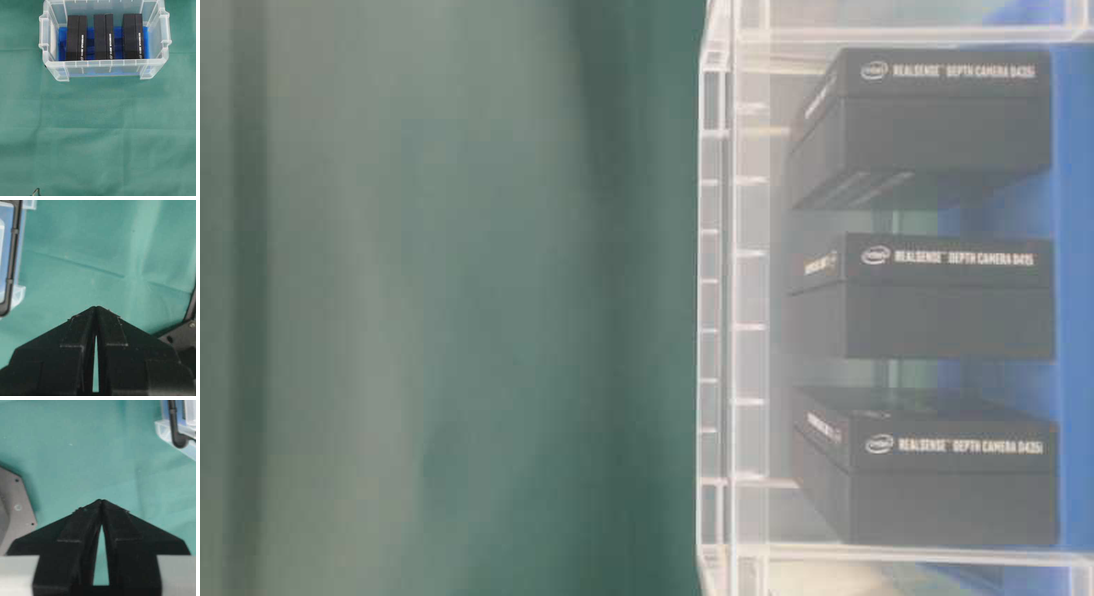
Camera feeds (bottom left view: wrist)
The depth offset of the surface at (147, 467) relative to the surface at (5, 416) is 6.8 centimetres.
Of the surface at (121, 412) and the surface at (3, 574), the one in front from the camera's view is the surface at (3, 574).
In the depth comparison of the surface at (9, 559) and the surface at (35, 446), the closer one is the surface at (9, 559).
The camera is separated from the surface at (24, 425) by 37.9 centimetres.
Measured point to point, the surface at (9, 559) and the surface at (5, 416) are 33.7 centimetres apart.
